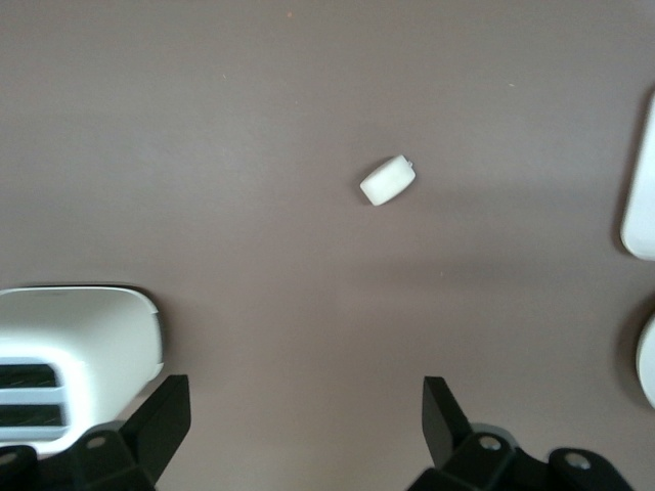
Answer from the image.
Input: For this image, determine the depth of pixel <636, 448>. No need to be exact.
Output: around 56cm
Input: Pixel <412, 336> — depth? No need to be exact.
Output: around 53cm
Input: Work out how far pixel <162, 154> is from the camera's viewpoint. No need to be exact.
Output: around 49cm
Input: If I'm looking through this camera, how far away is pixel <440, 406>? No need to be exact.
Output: around 13cm
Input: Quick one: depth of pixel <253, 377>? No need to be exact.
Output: around 54cm
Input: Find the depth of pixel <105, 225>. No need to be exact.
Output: around 50cm
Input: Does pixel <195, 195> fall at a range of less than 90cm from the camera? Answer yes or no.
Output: yes
